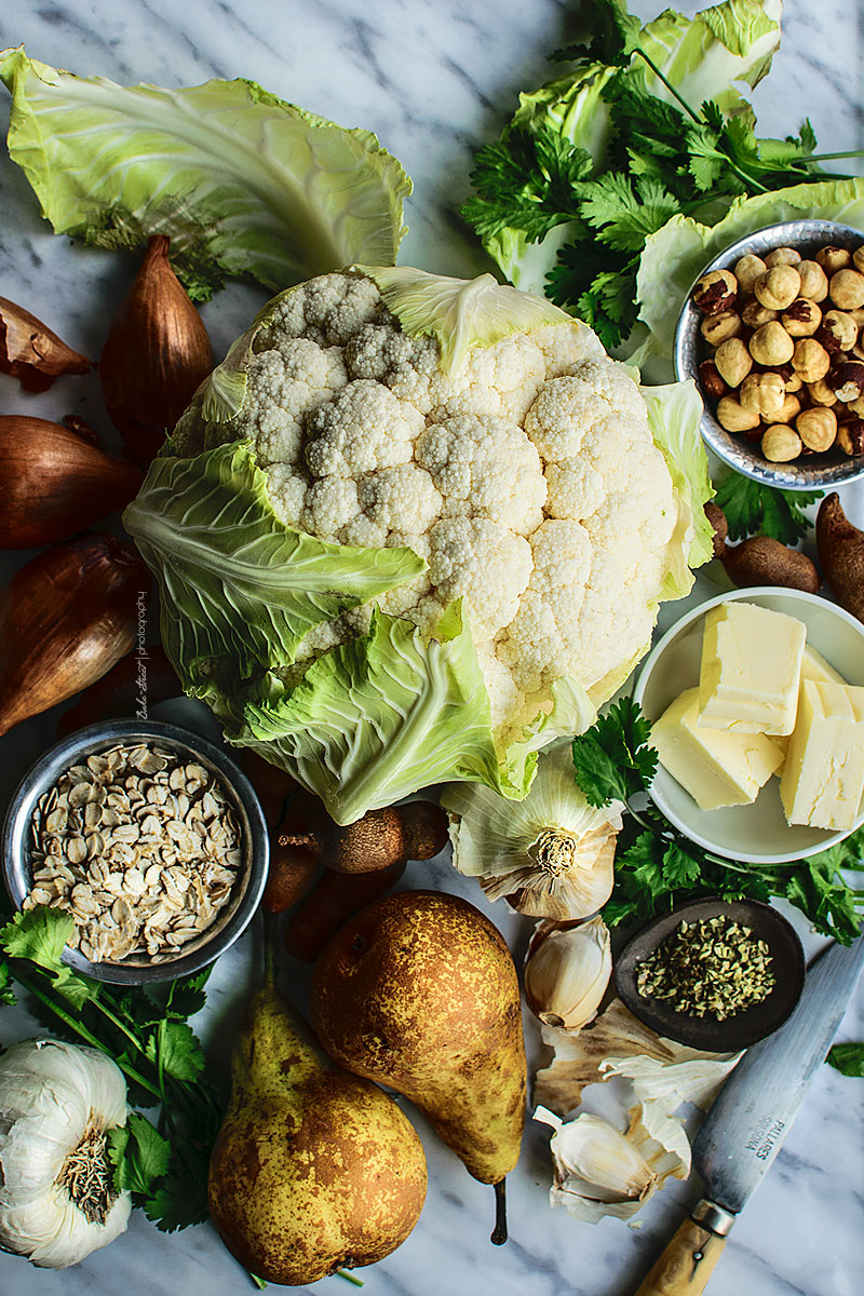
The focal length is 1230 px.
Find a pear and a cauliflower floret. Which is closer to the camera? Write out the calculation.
Pear: pixel (430, 1020), depth: about 40.0 cm
Cauliflower floret: pixel (485, 471), depth: about 35.4 cm
Comparison: 35.4 < 40.0
Answer: cauliflower floret
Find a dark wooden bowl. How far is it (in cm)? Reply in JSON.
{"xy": [712, 1025], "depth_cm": 45.5}
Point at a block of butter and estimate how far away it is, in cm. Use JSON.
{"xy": [751, 669], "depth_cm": 41.9}
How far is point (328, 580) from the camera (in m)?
0.34
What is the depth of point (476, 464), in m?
0.35
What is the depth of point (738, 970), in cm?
45.0
